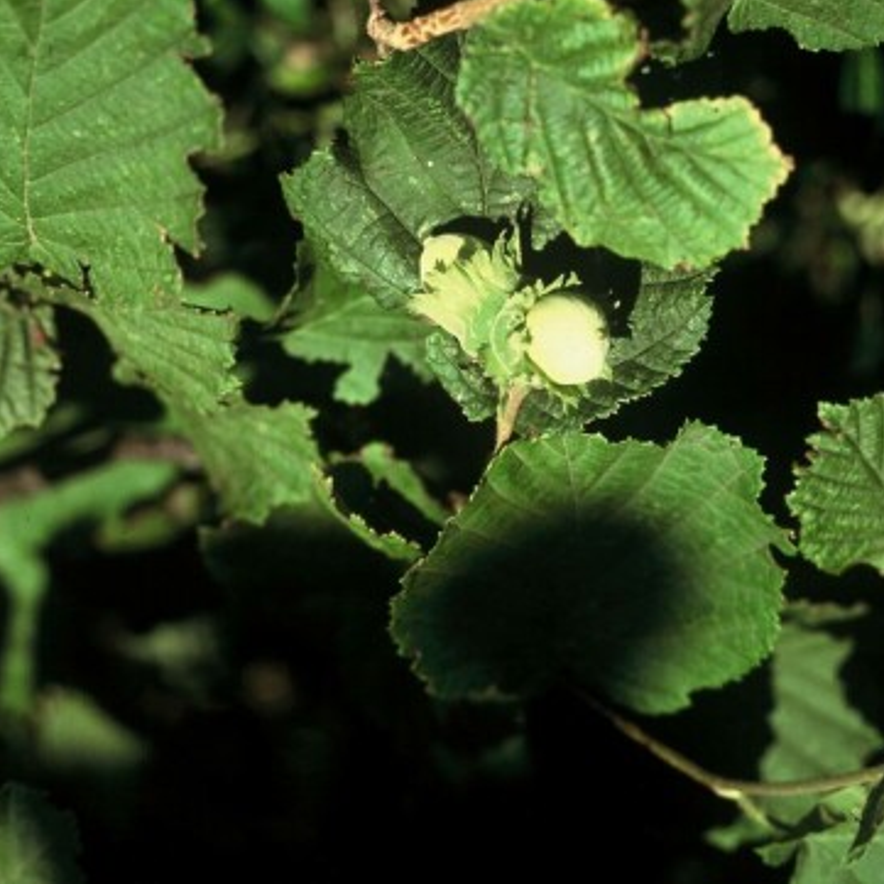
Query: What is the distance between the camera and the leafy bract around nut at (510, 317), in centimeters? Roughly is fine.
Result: 37
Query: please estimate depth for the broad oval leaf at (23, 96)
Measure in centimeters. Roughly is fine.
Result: 39
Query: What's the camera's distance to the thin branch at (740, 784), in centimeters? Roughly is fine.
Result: 42
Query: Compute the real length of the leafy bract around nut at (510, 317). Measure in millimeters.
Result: 40
